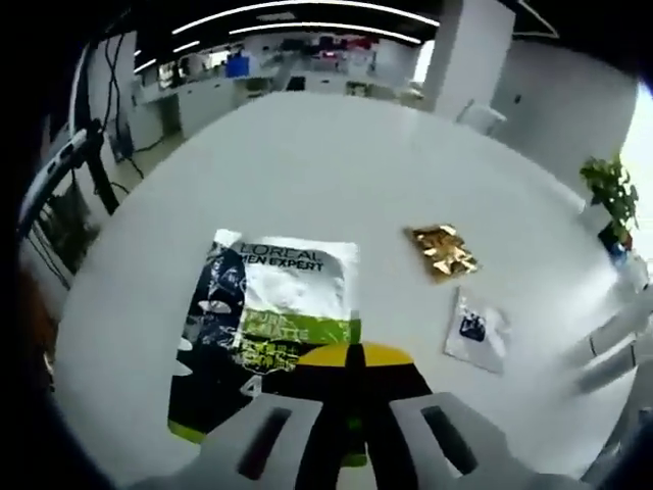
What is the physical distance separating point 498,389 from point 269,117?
22.84 inches

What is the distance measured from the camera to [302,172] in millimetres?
248

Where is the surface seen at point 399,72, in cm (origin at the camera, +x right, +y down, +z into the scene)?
(68.0, -232.1, 204.2)

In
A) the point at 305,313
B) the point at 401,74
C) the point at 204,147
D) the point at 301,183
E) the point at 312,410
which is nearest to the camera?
the point at 312,410

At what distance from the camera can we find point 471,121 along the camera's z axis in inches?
32.45

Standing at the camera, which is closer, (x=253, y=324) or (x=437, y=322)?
(x=253, y=324)

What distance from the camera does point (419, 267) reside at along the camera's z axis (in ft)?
0.578

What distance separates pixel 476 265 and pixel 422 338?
0.105 m

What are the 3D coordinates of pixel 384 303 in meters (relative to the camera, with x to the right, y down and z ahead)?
(0.026, 0.038, 0.150)

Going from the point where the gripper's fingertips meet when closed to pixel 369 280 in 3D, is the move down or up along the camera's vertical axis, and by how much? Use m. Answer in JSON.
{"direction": "up", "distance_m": 0.028}

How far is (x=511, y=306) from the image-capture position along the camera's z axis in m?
0.162

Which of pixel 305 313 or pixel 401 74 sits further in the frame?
pixel 401 74

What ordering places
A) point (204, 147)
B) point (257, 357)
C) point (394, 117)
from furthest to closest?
point (394, 117)
point (204, 147)
point (257, 357)

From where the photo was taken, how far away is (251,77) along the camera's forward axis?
1.572m

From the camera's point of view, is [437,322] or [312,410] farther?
[437,322]

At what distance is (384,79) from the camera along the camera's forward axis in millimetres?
2094

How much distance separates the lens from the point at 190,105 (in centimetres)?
148.6

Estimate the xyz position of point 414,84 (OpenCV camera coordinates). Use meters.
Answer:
(1.399, -3.455, 3.325)

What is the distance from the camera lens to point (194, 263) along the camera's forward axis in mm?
143

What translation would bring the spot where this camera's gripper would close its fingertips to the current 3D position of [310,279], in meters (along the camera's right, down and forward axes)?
(-0.023, -0.031, 0.023)

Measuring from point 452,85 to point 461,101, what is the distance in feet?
0.800

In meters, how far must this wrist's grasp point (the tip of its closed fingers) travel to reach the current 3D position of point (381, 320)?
0.031

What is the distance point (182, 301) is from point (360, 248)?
0.493ft

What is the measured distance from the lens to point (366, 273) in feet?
0.541

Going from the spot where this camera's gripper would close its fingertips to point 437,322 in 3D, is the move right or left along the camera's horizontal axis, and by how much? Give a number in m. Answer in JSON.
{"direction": "right", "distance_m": 0.070}

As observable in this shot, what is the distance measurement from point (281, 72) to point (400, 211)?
2.058 metres

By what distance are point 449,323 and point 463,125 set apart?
105.7 centimetres
